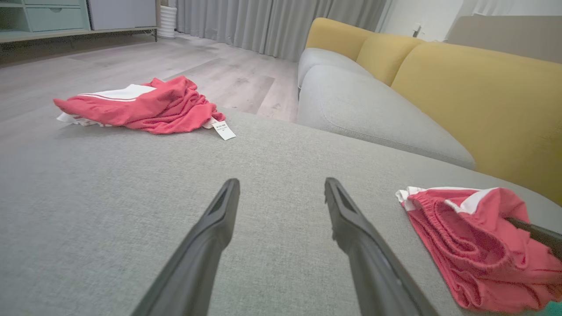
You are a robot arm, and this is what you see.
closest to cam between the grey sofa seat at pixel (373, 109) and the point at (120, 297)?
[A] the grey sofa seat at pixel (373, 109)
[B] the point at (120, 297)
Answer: [B]
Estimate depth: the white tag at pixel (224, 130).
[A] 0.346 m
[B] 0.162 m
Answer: [A]
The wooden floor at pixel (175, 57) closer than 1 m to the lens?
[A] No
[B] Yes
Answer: [A]
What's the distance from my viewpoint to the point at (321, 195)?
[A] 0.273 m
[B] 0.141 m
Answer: [A]
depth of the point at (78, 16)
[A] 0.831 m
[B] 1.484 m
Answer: [B]
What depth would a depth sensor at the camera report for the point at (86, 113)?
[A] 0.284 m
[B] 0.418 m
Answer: [A]
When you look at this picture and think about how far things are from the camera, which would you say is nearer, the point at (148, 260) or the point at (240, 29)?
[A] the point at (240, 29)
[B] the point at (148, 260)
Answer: [B]
